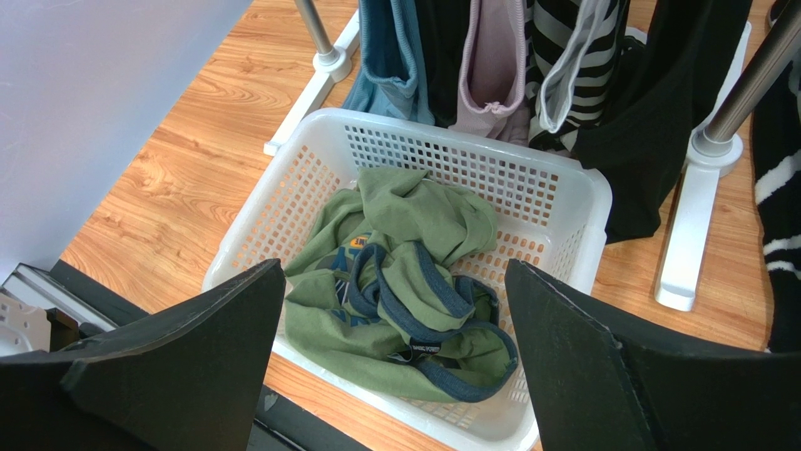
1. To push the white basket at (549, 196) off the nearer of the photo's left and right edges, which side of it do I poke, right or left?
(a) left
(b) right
a
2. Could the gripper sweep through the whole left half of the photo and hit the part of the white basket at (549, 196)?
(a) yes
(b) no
b
